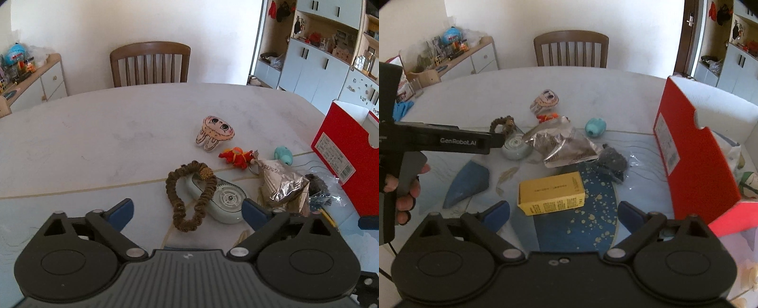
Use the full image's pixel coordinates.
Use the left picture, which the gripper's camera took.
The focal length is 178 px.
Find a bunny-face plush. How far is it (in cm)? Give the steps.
Pixel: (214, 132)
Edges: (207, 151), (223, 120)
Apparent size = √((223 - 207)² + (151 - 120)²) = 35 px
Real size ≈ 5.2 cm
Distance = focal length · real size / apparent size = 178 · 5.2 / 35 = 26.4 cm
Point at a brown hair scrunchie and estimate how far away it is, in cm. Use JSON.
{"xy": [189, 197], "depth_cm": 20.0}
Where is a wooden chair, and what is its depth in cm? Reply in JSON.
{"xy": [150, 48], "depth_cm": 81.5}
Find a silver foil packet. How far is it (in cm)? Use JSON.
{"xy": [281, 185], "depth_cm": 16.3}
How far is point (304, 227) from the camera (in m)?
0.069
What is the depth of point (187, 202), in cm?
19.5
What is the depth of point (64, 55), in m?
0.710
